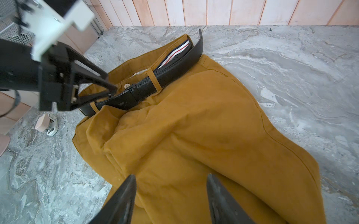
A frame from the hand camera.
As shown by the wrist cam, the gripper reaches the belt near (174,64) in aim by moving up.
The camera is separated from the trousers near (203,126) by 20 cm.
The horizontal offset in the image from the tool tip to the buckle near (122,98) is 11 cm left.
